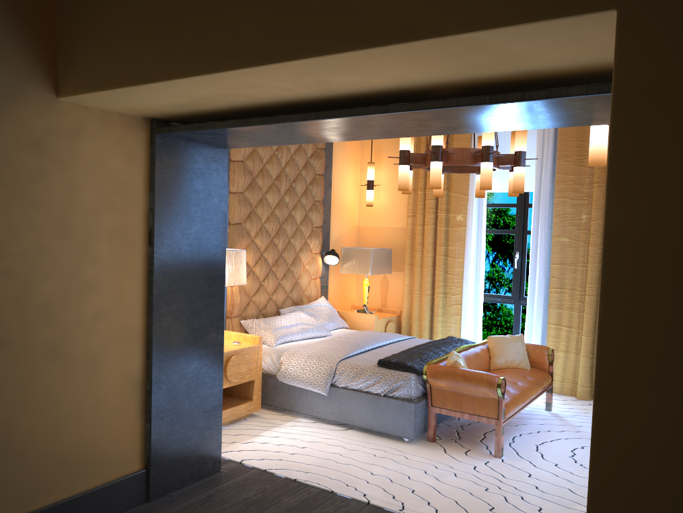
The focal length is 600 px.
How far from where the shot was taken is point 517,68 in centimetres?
212

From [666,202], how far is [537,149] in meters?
5.05

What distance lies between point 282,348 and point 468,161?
91.7 inches

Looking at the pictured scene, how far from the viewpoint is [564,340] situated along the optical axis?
20.1 feet

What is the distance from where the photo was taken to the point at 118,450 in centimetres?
328

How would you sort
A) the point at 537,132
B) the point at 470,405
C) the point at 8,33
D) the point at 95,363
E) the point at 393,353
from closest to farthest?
the point at 8,33, the point at 95,363, the point at 470,405, the point at 393,353, the point at 537,132

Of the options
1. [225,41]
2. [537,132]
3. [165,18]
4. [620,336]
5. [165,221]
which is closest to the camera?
[620,336]

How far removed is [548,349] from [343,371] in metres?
2.01

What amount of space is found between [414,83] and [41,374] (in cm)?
221

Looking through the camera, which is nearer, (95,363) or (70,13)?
(70,13)

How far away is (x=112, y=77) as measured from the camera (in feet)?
8.79

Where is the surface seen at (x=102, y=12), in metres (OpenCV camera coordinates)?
(-1.07, -1.09, 2.70)

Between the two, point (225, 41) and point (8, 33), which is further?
point (8, 33)

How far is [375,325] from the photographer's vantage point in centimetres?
669

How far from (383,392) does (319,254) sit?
2500mm

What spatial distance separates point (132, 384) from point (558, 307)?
14.5 ft

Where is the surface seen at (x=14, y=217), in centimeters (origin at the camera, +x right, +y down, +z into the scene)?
(-150, -18, 275)

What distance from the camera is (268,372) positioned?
5.29 meters

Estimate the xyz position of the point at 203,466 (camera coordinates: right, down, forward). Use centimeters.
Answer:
(-88, 134, 378)

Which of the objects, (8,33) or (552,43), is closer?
(552,43)

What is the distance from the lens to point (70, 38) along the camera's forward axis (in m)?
2.84

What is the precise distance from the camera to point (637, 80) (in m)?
1.53

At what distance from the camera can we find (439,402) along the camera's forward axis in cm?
454
